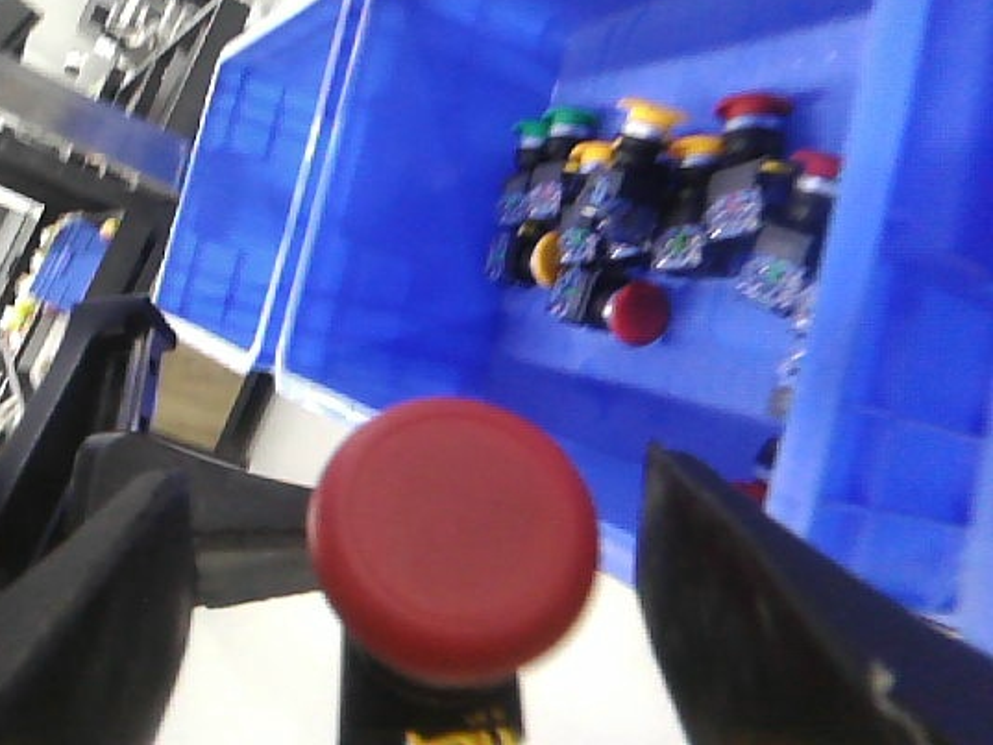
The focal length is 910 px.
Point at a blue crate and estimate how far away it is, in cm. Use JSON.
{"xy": [235, 244], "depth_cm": 103.6}
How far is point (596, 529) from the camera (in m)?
0.119
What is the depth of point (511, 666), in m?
0.111
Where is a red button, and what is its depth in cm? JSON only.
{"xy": [452, 524], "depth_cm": 11.6}
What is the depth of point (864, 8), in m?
0.458
